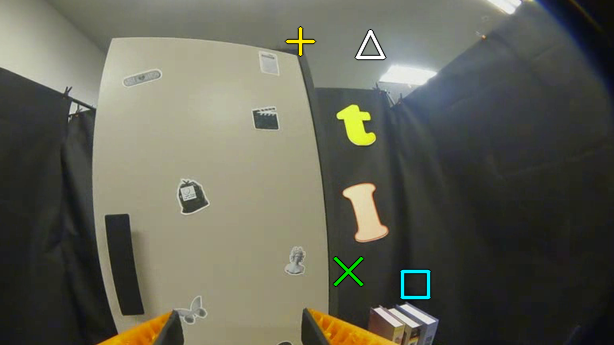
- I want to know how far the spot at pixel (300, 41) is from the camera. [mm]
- Roughly 2421 mm.
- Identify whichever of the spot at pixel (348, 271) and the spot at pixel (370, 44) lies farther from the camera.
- The spot at pixel (370, 44), it's more distant.
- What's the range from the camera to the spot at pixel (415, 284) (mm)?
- Roughly 1050 mm.
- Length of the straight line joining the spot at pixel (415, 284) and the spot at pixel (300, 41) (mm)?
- About 2590 mm apart.
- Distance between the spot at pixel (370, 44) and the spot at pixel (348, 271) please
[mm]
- Straight line: 2643 mm.
